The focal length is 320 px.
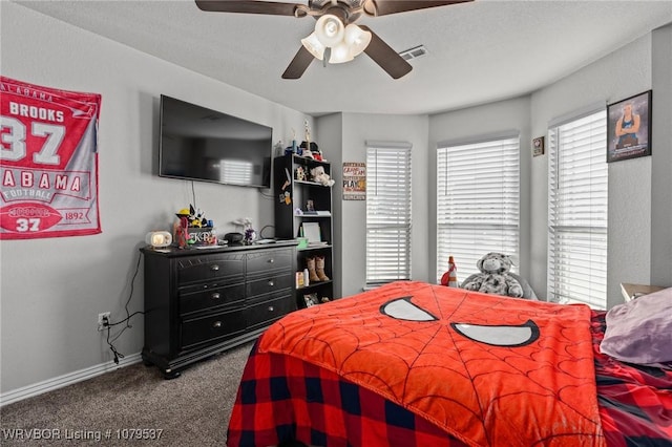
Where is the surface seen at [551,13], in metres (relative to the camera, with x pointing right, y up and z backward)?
(1.40, 1.37, -2.10)

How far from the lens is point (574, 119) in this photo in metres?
2.92

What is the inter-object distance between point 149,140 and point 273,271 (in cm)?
155

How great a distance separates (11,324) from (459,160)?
4.34 meters

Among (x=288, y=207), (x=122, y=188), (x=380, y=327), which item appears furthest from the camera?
(x=288, y=207)

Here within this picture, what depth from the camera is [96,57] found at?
7.83ft

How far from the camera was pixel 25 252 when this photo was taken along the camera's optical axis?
211cm

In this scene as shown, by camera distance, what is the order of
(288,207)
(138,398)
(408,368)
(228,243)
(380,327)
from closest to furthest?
(408,368) < (380,327) < (138,398) < (228,243) < (288,207)

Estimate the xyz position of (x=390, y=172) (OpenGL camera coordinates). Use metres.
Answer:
(0.70, 0.66, -4.18)

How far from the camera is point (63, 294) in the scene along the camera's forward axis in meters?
2.27

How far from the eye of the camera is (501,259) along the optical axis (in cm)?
335

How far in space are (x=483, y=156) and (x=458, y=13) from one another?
2.05m

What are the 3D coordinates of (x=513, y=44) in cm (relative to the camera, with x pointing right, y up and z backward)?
(136, 137, -247)

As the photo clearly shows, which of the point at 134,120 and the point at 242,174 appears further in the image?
the point at 242,174

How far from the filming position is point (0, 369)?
202 cm

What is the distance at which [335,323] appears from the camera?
1.51m

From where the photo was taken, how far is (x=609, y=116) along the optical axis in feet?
8.56

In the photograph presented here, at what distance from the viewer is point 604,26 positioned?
2.25 meters

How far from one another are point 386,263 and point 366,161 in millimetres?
1352

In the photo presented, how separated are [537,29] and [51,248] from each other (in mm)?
3696

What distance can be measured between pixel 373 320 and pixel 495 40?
2258 millimetres
